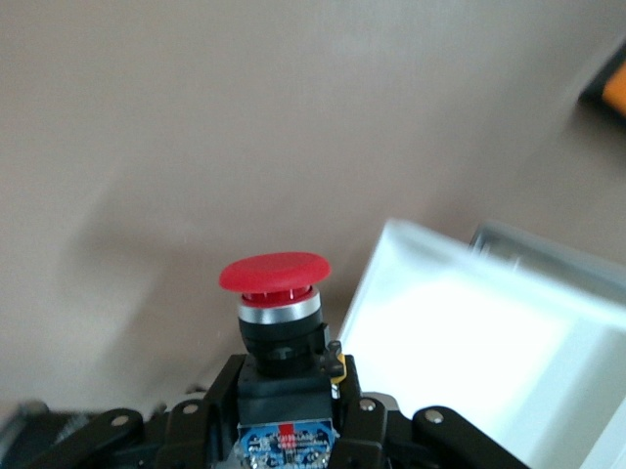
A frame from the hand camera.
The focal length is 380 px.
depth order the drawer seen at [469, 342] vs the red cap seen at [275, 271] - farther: the drawer
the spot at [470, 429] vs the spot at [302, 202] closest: the spot at [470, 429]
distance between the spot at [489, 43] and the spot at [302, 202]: 223 millimeters
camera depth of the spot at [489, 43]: 336 millimeters
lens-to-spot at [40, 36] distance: 356 millimeters
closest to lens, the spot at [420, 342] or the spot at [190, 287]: the spot at [420, 342]
